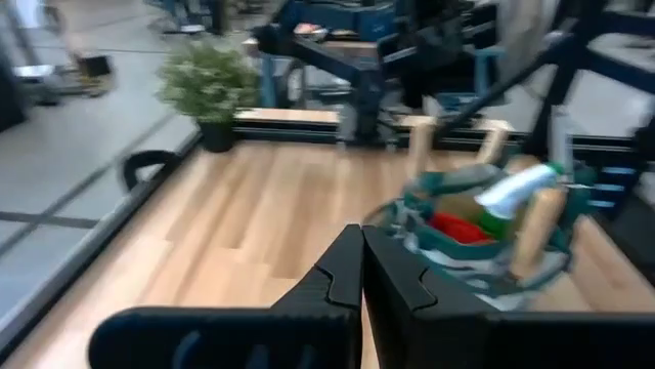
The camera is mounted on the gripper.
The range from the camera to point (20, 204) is 1.876 meters.
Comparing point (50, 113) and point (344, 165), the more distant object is point (50, 113).
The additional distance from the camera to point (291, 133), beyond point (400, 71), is 0.206 meters.
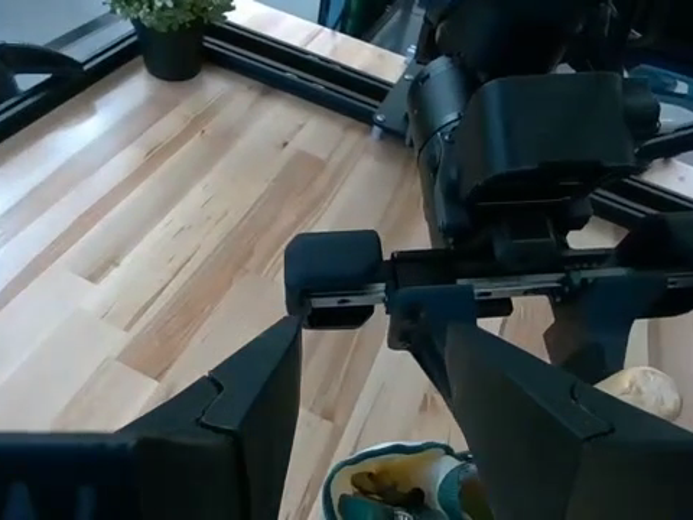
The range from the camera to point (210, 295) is 0.380 meters.
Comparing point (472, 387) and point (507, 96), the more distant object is point (507, 96).
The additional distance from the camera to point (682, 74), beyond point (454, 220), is 1.484 meters.
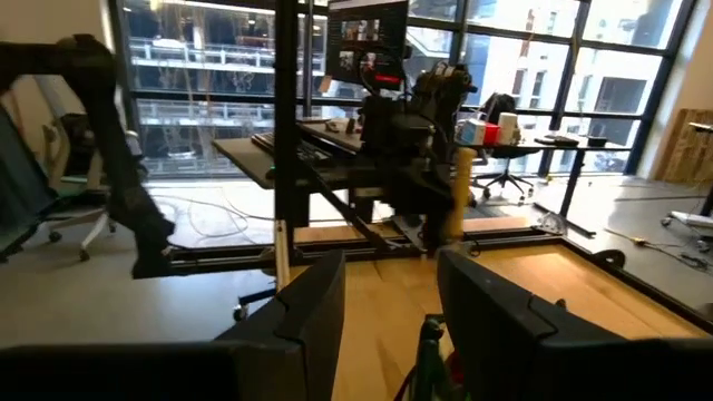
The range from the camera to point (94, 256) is 2.194 meters.
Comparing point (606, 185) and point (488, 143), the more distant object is point (606, 185).
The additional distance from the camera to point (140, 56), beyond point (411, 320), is 2.461 meters.
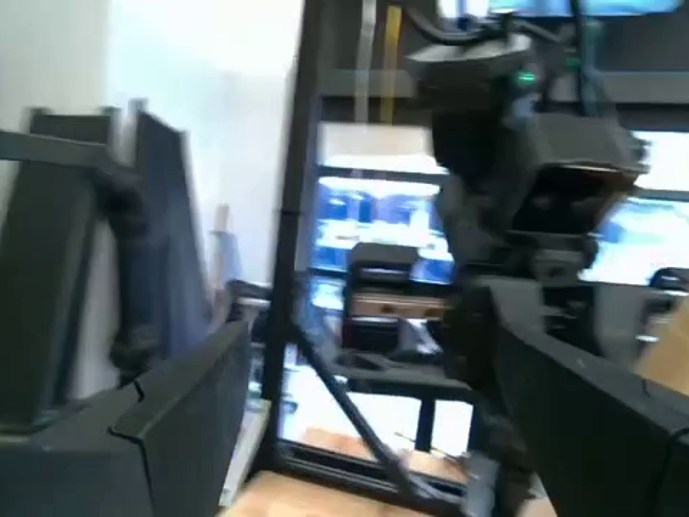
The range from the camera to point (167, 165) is 2.822 meters.
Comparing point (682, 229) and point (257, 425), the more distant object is point (682, 229).
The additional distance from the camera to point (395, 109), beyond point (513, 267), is 3.097 meters.
